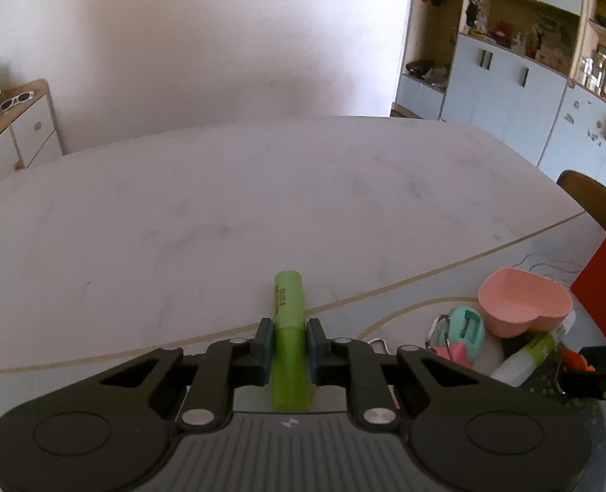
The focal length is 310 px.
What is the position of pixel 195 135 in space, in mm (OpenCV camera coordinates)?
(-145, -152, 384)

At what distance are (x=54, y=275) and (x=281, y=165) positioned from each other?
0.251 m

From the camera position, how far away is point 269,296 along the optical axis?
202mm

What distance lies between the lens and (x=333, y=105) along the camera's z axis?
108.1 cm

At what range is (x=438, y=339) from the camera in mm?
165

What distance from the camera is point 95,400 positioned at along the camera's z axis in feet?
0.177

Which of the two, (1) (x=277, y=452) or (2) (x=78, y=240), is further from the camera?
(2) (x=78, y=240)

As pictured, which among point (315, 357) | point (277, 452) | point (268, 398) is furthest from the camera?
point (268, 398)

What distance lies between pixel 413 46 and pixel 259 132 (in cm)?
281.6

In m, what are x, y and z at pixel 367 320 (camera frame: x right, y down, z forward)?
(0.042, 0.048, 0.193)

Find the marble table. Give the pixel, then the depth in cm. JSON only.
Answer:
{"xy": [251, 208], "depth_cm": 26.9}

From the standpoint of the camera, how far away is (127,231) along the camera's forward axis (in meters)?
0.236

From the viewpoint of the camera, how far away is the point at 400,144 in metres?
0.397

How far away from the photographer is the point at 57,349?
149 mm

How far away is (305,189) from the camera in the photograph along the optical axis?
0.975 feet

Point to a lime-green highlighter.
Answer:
(288,299)

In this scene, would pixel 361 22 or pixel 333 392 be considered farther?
pixel 361 22

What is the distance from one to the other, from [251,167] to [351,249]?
15.2 centimetres

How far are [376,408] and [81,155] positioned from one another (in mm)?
461
